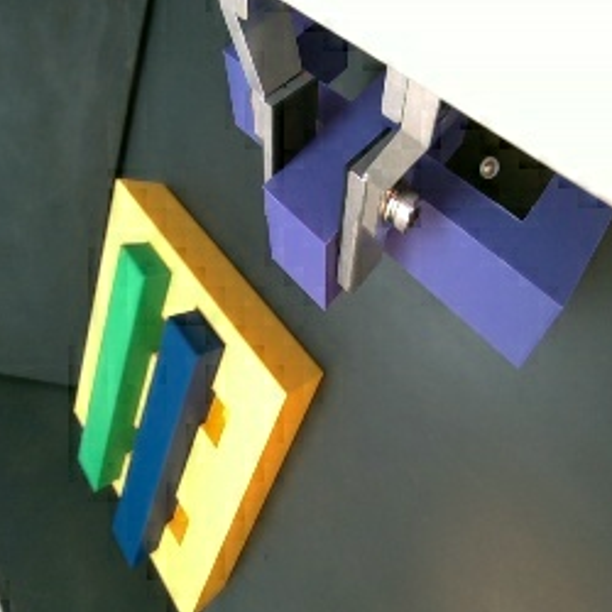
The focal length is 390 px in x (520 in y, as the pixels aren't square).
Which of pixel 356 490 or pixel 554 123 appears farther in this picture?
pixel 356 490

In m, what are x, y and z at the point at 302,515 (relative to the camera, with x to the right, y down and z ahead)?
(-0.003, 0.139, 0.337)

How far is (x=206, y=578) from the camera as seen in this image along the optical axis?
0.336 m

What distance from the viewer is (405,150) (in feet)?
0.394

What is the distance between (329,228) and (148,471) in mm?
266

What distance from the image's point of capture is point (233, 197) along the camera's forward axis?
1.139ft

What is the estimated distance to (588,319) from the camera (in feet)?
0.693

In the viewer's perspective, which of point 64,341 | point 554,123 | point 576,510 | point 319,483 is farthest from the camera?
point 64,341

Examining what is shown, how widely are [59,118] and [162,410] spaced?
27.8 cm

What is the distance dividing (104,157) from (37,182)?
0.077m

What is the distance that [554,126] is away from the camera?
0.062 metres

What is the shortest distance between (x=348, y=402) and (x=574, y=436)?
5.67 inches

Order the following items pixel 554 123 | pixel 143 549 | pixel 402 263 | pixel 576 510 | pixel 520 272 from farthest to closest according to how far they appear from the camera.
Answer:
pixel 143 549 → pixel 576 510 → pixel 402 263 → pixel 520 272 → pixel 554 123

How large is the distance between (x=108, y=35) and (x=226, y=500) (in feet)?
1.173

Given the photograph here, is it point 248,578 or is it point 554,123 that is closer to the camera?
point 554,123

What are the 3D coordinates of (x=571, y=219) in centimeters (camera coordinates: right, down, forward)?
(9.4, -2.3, 13.7)

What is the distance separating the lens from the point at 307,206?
0.463ft

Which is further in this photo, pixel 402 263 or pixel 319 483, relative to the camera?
pixel 319 483

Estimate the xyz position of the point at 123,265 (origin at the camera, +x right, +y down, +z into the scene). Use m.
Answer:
(-0.151, -0.025, 0.312)

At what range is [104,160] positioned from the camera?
0.426m

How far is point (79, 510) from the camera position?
45.4 centimetres

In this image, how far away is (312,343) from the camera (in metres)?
0.314

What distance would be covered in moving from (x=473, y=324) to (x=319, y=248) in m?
0.062
